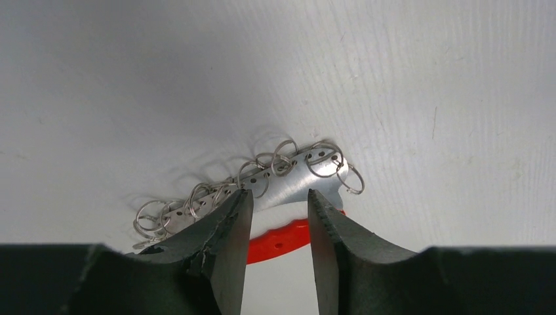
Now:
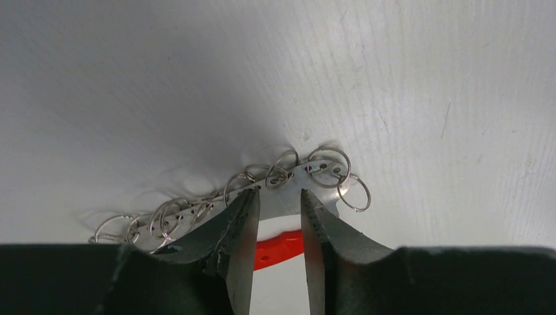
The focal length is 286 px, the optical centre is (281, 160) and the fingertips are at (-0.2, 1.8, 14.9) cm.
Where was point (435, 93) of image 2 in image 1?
[423, 98]
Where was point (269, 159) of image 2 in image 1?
[276, 149]
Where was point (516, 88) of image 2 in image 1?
[493, 95]
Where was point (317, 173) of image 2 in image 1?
[318, 161]
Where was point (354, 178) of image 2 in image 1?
[354, 170]
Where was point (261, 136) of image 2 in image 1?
[270, 128]
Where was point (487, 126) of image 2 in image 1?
[473, 128]
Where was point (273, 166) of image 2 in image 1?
[277, 155]
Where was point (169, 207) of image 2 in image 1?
[194, 193]
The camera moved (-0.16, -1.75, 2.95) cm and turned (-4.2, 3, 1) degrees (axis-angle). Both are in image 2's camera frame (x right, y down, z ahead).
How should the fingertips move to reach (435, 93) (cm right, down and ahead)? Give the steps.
Same point in image 1: (423, 98)
Lens distortion: small
Corrected for the turn = (423, 98) rotated by (4.2, -3, -1) degrees = (406, 75)
Parallax in x = 406 - 435 = -29 px
Pixels from centre = 406 - 281 = 125 px
Depth = (focal length × move right - pixels from centre × move ahead) / parallax = (286 × (-0.16) - 125 × 2.95) / (-29) = (-45.76 - 368.75) / (-29) = -414.51 / (-29) = 14.3 cm
Right of the camera = (x - centre x) × depth / focal length = (435 - 281) × 14.3 / 286 = 7.7 cm
Down from the camera = (y - centre y) × depth / focal length = (93 - 160) × 14.3 / 286 = -3.4 cm
Offset = (right, down, depth) - fingertips = (7.7, -3.4, 14.3) - (-0.2, 1.8, 14.9) = (7.9, -5.2, -0.6) cm
Would closing now pinch that exact spot? no
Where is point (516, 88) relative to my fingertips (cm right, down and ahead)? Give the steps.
Same point in image 1: (493, 95)
Lens distortion: small
Corrected for the turn = (493, 95) rotated by (4.2, -3, -1) degrees = (473, 72)
Parallax in x = 473 - 516 = -43 px
Pixels from centre = 473 - 281 = 192 px
Depth = (focal length × move right - pixels from centre × move ahead) / parallax = (286 × (-0.16) - 192 × 2.95) / (-43) = (-45.76 - 566.4) / (-43) = -612.16 / (-43) = 14.2 cm
Right of the camera ≈ 11.9 cm
Down from the camera ≈ -3.6 cm
Offset = (right, down, depth) - fingertips = (11.9, -3.6, 14.2) - (-0.2, 1.8, 14.9) = (12.1, -5.4, -0.7) cm
Would closing now pinch that exact spot? no
